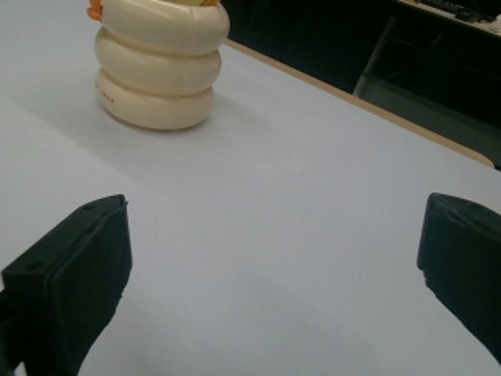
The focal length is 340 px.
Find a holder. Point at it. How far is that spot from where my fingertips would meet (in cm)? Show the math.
Where the fingertips would meet: pixel (270, 207), depth: about 11.2 cm
Holder: pixel (162, 65), depth: about 25.0 cm
Forward = object depth - fingertip depth = 25.0 - 11.2 = 13.8 cm
Right of the fingertips: about -6.9 cm
Down from the fingertips: about -9.7 cm
Distance = sqrt(forward^2 + right^2 + down^2) = sqrt(13.8^2 + (-6.9)^2 + (-9.7)^2) = 18.2 cm
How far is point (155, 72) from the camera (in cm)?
25.2
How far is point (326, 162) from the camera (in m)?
0.321
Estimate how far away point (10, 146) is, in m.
0.228
